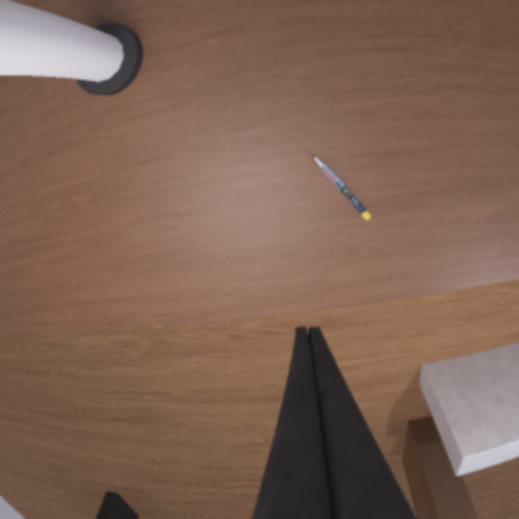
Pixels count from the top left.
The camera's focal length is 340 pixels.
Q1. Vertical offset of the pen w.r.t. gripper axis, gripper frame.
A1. Up 9 mm.

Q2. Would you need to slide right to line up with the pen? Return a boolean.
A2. True

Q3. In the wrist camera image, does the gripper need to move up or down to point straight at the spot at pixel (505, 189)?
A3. Up.

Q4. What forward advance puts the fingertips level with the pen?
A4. Approx. 264 mm.

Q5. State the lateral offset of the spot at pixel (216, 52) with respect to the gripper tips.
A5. Left 83 mm.

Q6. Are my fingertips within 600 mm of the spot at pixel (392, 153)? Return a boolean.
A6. True

